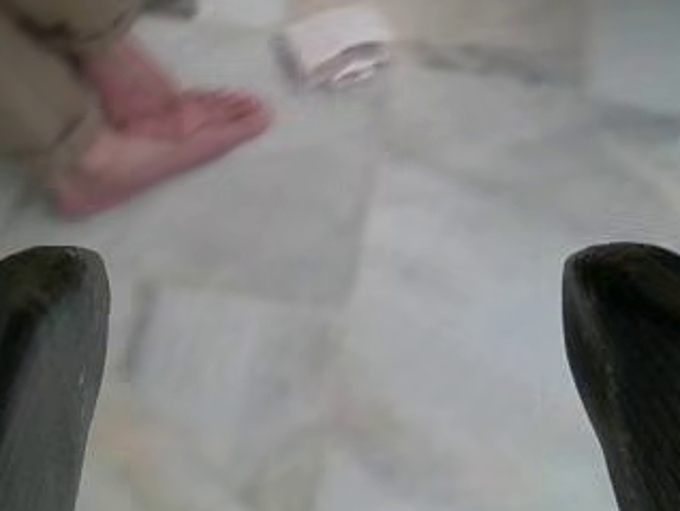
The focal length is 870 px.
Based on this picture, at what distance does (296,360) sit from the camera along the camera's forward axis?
0.790m

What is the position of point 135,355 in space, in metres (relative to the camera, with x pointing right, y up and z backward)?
(-0.194, -0.094, -0.802)

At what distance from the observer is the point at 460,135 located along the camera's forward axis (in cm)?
87.4

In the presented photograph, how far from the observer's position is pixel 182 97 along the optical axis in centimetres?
86.0

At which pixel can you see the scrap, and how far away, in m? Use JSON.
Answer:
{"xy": [336, 50], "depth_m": 0.904}

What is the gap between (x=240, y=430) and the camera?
0.767 m

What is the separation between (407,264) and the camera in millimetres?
822

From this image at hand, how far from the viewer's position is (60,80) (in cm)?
71.3

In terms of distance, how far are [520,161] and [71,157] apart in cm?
43.2

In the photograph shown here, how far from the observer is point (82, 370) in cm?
9.2

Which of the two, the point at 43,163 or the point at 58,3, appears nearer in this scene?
the point at 58,3

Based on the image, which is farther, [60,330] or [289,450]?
[289,450]

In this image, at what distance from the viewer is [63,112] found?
0.732m

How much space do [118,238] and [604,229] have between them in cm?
46.9

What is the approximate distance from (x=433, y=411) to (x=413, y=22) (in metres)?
0.424

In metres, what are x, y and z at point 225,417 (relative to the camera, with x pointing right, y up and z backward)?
(-0.104, -0.144, -0.772)

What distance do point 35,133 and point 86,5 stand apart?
166 millimetres

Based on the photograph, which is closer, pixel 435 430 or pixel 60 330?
pixel 60 330
